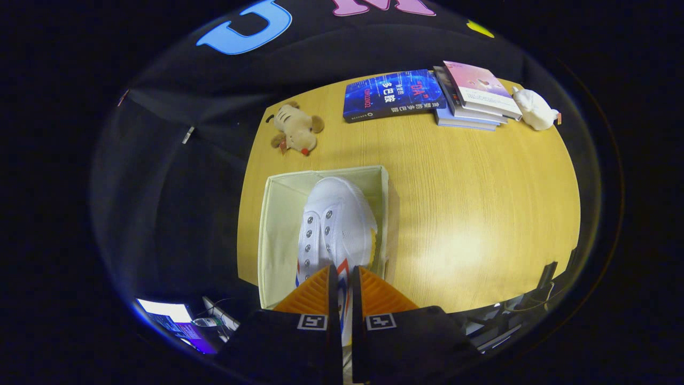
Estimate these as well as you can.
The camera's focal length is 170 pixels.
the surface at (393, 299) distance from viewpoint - 0.09 m
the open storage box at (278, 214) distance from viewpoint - 0.30 m
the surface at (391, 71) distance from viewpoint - 0.48 m
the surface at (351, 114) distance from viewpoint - 0.41 m
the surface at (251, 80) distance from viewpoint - 0.49 m
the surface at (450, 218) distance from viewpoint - 0.31 m
